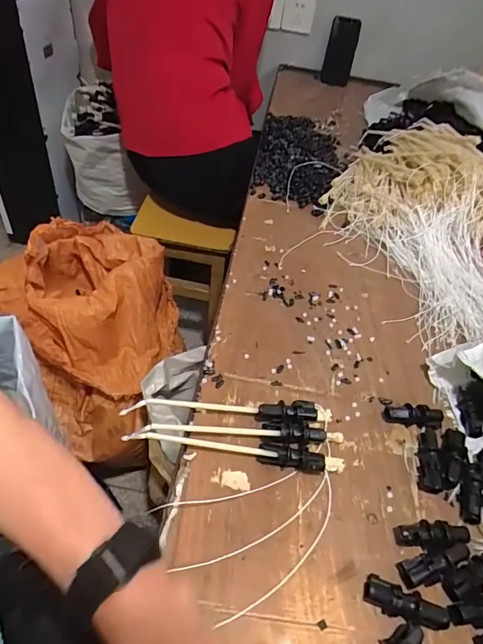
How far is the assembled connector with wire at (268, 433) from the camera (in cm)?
45.1
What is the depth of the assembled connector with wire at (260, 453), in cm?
43.9
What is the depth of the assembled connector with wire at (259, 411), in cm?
46.6
